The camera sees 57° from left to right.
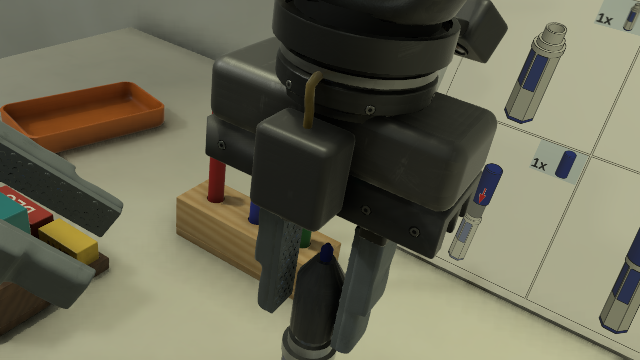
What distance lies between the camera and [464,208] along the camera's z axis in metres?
0.249

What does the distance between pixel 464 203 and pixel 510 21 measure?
0.333 m

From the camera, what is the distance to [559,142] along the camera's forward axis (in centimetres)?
50.0

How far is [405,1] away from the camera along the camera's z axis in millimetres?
190

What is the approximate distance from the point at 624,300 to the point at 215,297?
325 mm

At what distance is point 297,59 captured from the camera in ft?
0.691

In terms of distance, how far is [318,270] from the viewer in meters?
0.281

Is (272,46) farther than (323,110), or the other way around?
(272,46)

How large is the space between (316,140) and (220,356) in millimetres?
262

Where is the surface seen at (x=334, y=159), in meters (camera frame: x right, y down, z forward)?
(0.005, -0.007, 0.206)

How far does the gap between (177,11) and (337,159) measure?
0.775 metres

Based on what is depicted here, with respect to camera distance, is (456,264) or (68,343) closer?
(68,343)

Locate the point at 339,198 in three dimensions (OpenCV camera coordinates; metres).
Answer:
(0.007, 0.007, 0.226)

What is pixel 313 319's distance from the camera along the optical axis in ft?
0.950

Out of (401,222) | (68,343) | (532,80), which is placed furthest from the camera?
(532,80)

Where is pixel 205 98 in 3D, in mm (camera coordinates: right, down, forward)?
(-149, -106, 766)

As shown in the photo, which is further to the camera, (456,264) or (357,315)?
(456,264)

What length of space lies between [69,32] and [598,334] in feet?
3.215

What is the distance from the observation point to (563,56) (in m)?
0.505

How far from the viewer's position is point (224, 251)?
49.7cm

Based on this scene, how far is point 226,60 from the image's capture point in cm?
23.8

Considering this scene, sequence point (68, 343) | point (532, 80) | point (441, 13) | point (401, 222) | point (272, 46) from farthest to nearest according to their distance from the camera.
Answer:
point (532, 80)
point (68, 343)
point (272, 46)
point (401, 222)
point (441, 13)

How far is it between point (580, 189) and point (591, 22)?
0.465 feet
